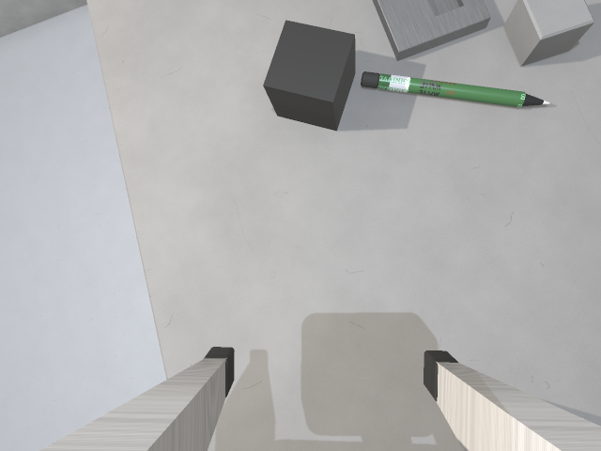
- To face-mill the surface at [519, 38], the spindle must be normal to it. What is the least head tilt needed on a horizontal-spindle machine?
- 0°.
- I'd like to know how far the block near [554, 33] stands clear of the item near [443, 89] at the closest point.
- 0.8 inches.
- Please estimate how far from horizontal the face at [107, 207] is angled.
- 0°.
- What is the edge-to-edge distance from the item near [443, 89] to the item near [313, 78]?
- 0.2 inches.
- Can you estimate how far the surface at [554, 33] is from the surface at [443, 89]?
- 2.5 inches.
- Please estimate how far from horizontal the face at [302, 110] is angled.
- 90°.
